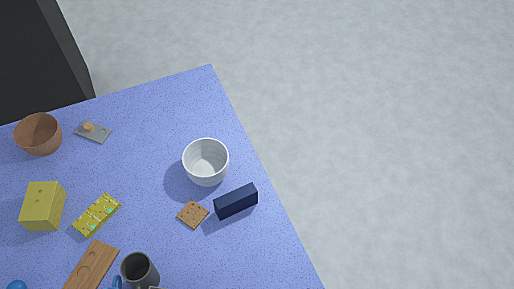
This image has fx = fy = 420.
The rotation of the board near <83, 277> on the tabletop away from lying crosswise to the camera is 68 deg.
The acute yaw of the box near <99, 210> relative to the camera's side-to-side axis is 54 deg.
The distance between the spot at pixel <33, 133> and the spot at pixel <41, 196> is 27.0 cm.
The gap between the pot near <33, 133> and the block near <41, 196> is 10.8 cm.
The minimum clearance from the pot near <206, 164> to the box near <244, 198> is 5.6 cm.
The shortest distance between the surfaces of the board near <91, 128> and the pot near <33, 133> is 3.2 cm.
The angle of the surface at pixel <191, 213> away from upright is 90 deg.
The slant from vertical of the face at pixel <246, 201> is 1 deg.
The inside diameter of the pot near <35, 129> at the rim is 12.0 cm.
